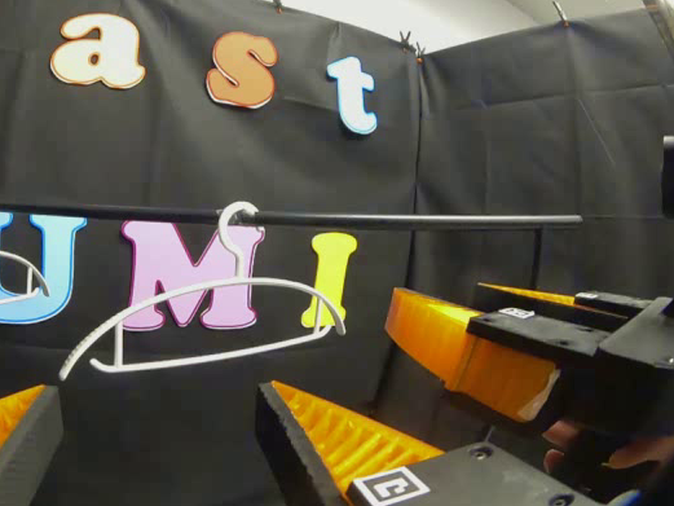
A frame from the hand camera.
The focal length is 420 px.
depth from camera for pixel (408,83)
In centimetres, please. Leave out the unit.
128.9
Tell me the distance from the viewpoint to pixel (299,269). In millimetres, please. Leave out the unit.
1051
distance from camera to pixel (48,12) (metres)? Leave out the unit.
0.636
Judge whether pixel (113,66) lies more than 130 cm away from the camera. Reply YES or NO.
NO.
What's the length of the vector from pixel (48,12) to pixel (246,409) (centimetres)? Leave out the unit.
125.1
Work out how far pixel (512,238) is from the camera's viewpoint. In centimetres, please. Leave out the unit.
126.9
